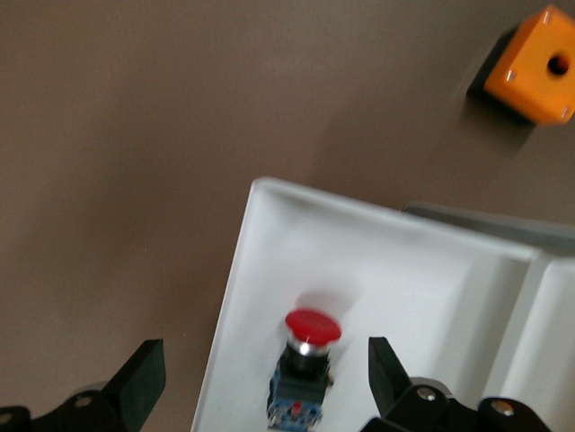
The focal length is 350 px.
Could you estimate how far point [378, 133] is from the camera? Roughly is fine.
~15 inches.
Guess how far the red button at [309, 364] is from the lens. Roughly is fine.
~9 inches.
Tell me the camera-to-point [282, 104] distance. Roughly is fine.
~15 inches.
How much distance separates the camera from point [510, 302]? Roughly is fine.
~10 inches.
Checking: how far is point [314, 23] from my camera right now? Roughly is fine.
~14 inches.
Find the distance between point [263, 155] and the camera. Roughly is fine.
~15 inches.
